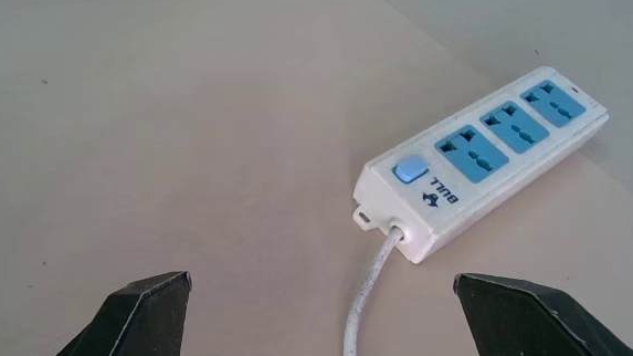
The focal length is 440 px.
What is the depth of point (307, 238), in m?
0.260
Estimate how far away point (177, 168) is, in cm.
27.1
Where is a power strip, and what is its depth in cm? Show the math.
Position in the image: (443, 178)
Edge pixels: (447, 118), (505, 199)
Size in the image = √((505 - 447)² + (199 - 118)²) = 100 px
Physical size ≈ 5.8 cm
Distance = focal length · physical size / size in the image = 440 · 5.8 / 100 = 25.5 cm
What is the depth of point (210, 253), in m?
0.245
